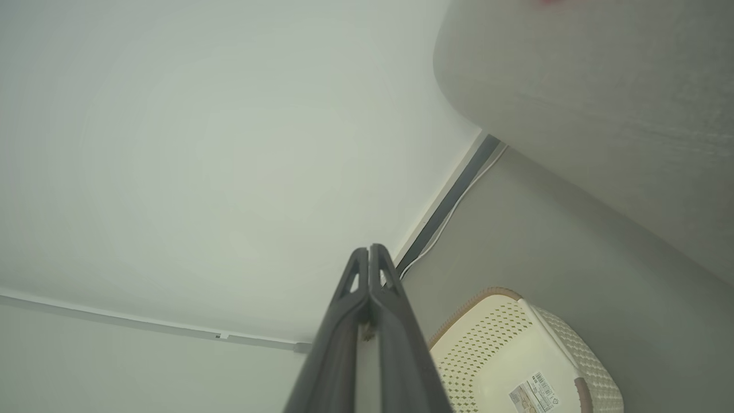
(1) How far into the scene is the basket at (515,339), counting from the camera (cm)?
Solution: Maybe 51.9 centimetres.
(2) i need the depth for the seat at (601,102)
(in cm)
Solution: Depth: 18.2 centimetres.
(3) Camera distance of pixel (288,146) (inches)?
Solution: The depth is 26.3 inches.
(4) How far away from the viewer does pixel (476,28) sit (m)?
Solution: Somewhere near 0.328 metres.
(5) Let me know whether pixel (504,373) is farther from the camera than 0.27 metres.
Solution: yes
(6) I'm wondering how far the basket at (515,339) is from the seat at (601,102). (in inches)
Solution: It's about 18.2 inches.
